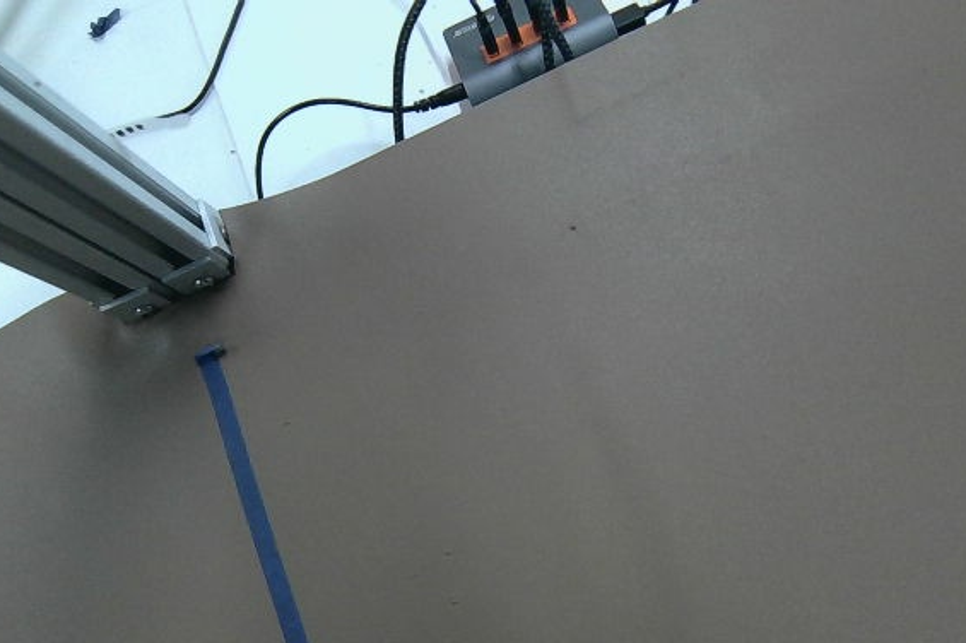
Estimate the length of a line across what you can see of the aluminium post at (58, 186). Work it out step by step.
Real size ≈ 6.7 cm
Edges: (2, 262), (102, 128)
Size in pixels = √((102 - 2)² + (262 - 128)²) = 167 px
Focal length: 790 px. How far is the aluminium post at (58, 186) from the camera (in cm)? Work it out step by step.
Distance from the camera = focal length · real size / size in pixels = 790 · 6.7 / 167 = 31.7 cm
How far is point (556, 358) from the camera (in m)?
0.356
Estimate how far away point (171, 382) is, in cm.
38.7
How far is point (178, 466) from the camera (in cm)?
37.9
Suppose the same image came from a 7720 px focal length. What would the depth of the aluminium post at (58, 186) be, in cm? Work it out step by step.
Distance from the camera = focal length · real size / size in pixels = 7720 · 6.7 / 167 = 309.7 cm
